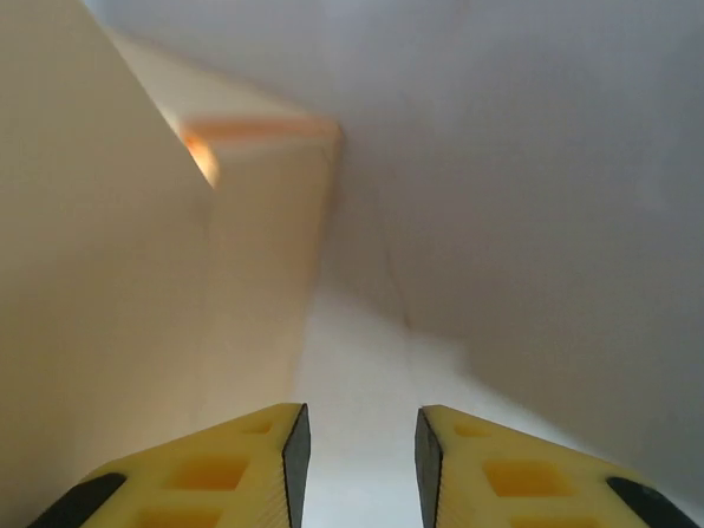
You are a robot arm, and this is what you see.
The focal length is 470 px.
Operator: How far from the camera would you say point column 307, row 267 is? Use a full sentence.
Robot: Point column 307, row 267 lies at roughly 117 mm from the camera.
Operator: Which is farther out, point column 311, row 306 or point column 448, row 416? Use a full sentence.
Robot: Looking at point column 311, row 306 and point column 448, row 416, the one further back is point column 311, row 306.
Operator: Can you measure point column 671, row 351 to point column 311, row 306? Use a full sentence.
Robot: Measured in 3D, the distance from point column 671, row 351 to point column 311, row 306 is 83 mm.
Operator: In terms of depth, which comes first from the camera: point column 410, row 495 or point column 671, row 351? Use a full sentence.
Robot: Of point column 410, row 495 and point column 671, row 351, the camera is closer to point column 671, row 351.
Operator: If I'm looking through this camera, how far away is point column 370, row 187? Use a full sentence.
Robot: The distance between the lens and point column 370, row 187 is 106 mm.
